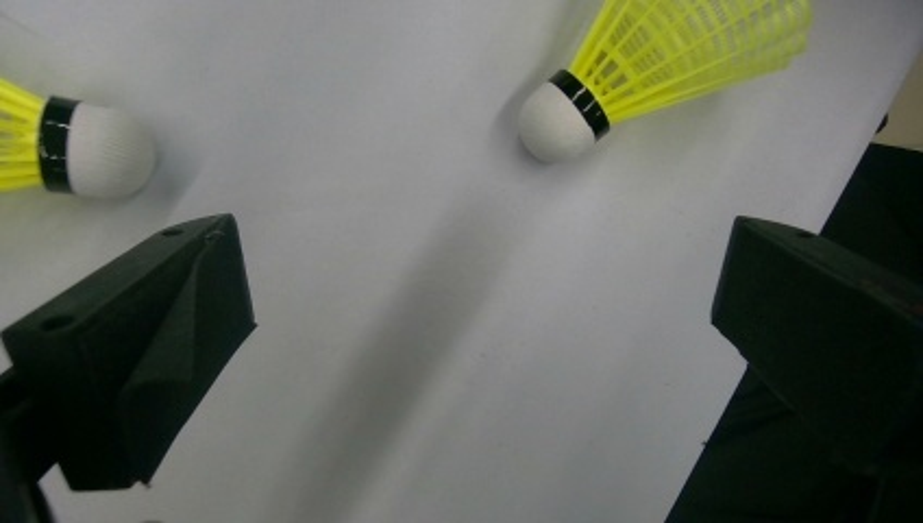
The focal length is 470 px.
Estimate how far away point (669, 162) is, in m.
0.180
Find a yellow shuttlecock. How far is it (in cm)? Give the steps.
Position in the image: (75, 147)
Edges: (70, 192), (79, 103)
Size in the image = √((79 − 70)² + (192 − 103)²) = 89 px
Actual size ≈ 2.4 cm
Depth = focal length × actual size ÷ size in the image = 470 × 2.4 ÷ 89 = 12.7 cm
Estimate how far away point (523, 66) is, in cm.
16.9
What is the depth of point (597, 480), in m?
0.180
